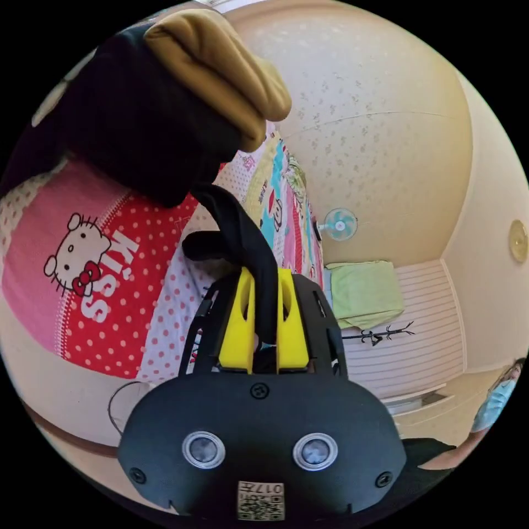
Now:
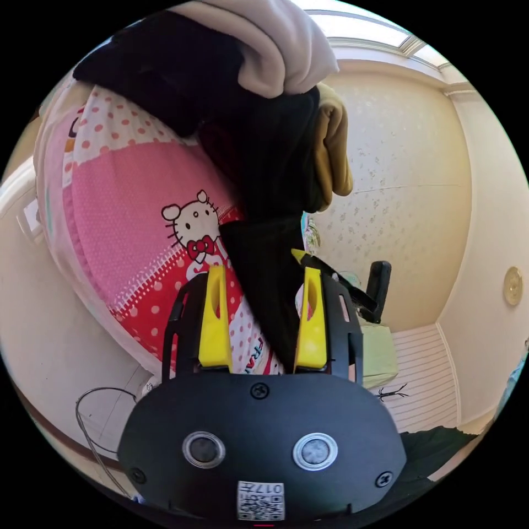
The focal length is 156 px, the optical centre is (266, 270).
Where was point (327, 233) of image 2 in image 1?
[313, 170]
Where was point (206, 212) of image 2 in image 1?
[83, 236]
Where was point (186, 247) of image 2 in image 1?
[72, 288]
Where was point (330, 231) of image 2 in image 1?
[316, 166]
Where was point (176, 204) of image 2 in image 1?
[51, 255]
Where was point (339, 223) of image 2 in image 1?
[325, 156]
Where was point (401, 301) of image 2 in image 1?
[403, 235]
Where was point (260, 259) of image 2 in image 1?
moved
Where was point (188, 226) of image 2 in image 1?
[67, 267]
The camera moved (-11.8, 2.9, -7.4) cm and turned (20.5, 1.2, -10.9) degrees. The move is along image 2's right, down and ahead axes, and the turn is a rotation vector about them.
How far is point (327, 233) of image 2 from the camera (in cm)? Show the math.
Same point in image 1: (313, 170)
Lens distortion: too large to triangulate
Estimated depth ≈ 159.0 cm
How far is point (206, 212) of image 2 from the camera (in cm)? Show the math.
Same point in image 1: (83, 236)
Lens distortion: too large to triangulate
Estimated depth ≈ 17.2 cm
